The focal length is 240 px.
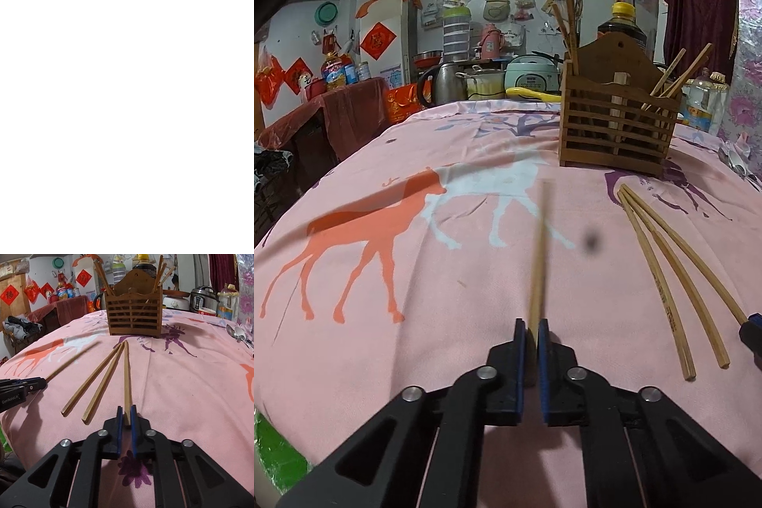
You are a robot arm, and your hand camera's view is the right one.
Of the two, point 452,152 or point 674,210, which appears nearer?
point 674,210

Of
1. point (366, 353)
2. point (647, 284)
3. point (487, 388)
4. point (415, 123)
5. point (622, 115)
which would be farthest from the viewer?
point (415, 123)

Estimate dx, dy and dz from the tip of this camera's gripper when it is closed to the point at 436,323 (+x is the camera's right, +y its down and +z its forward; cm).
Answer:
(-5.4, -0.2, 0.3)

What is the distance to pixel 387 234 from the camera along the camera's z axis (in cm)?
19.1

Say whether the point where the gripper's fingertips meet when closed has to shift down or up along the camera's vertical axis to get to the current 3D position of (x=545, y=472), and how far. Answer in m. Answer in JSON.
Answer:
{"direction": "down", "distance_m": 0.053}

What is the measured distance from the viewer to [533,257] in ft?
0.547

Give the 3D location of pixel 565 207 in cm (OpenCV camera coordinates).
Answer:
(5.2, -4.3, 21.1)

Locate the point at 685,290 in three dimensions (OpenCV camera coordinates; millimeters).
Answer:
(128, 25, 138)

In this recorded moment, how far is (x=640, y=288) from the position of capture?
0.469ft

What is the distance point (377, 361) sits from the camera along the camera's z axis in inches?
4.40

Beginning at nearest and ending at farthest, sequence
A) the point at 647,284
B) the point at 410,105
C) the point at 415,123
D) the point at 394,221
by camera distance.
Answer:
1. the point at 647,284
2. the point at 394,221
3. the point at 415,123
4. the point at 410,105

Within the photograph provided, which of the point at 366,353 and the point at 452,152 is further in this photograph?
the point at 452,152

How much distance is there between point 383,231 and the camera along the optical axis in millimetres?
195

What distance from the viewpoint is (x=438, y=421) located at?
0.064 metres

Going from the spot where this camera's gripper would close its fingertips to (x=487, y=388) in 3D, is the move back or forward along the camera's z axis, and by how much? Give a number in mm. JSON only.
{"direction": "back", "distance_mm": 56}

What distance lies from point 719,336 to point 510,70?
3.319ft

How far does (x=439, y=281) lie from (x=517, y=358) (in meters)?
0.084

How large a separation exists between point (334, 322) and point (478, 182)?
0.623 ft

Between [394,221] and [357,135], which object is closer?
[394,221]

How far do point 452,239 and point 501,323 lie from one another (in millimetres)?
83

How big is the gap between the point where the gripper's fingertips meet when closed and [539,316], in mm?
9

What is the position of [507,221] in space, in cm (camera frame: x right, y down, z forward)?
(0.0, -2.7, 19.7)

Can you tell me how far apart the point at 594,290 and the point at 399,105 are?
7.067ft

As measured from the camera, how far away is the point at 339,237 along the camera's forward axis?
0.630 ft

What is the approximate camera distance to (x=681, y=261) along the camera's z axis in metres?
0.158

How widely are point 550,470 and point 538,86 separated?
3.218 feet

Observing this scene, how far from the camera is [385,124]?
166.5 centimetres
